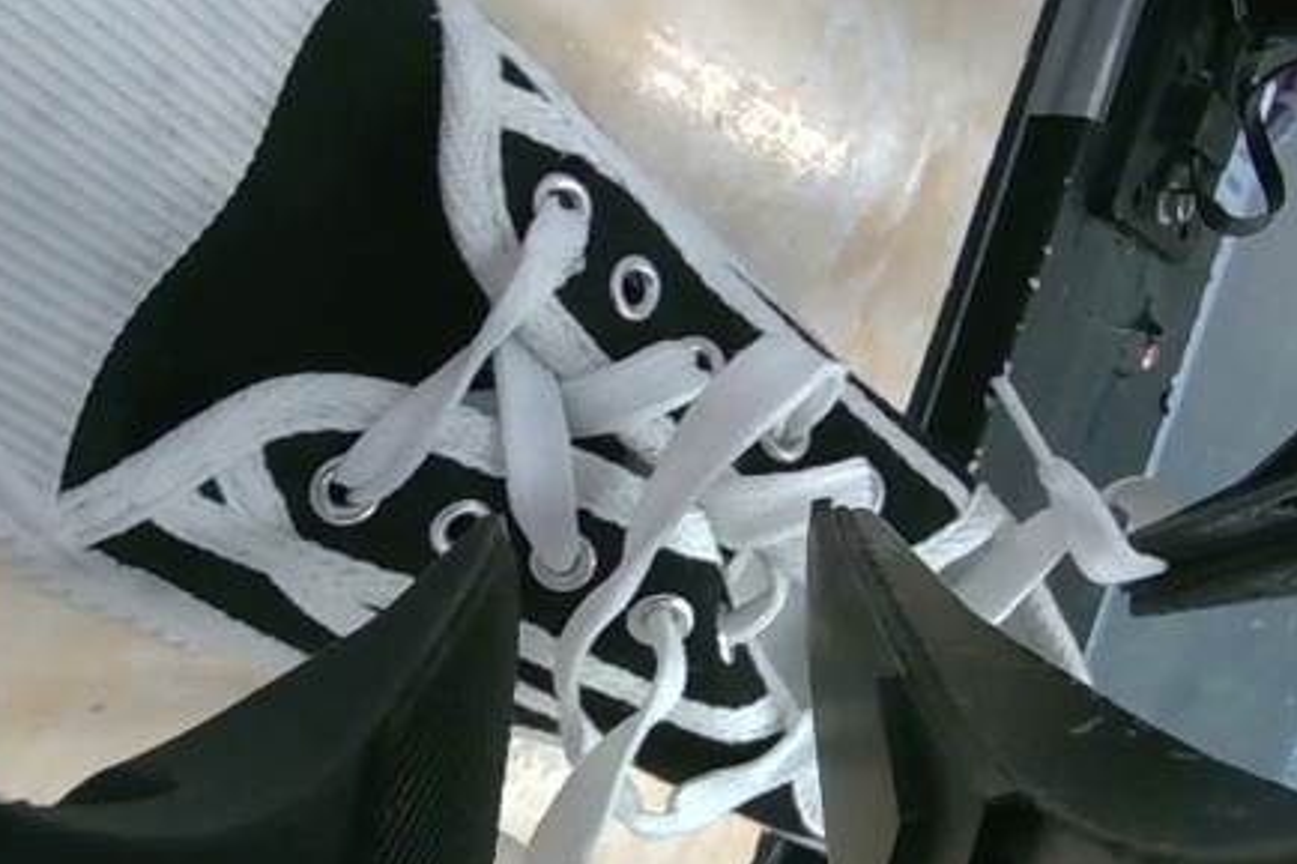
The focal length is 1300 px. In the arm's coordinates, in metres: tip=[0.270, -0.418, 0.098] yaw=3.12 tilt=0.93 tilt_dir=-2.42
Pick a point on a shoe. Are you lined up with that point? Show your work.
Shoe: at (177, 261)
Spot straight below the gripper: (562, 491)
Offset right in the image ≈ -0.039 m
Offset up in the image ≈ 0.033 m
Image right, in the arm's axes = (cos(yaw), sin(yaw)) = (cos(3.12), sin(3.12)) = (-1.000, 0.022)
Image up, in the arm's axes = (-sin(yaw), cos(yaw)) = (-0.022, -1.000)
Move = offset right × image right + offset up × image up = -0.039 × (-1.000, 0.022) + 0.033 × (-0.022, -1.000) = (0.038, -0.034) m
Goal = tip + move = (0.270, -0.418) + (0.038, -0.034) = (0.308, -0.452) m
Distance to move = √(0.038² + (-0.034)²) = 0.051 m
Lined up (within 0.02 m)? 0.051 ≥ 0.02, so no
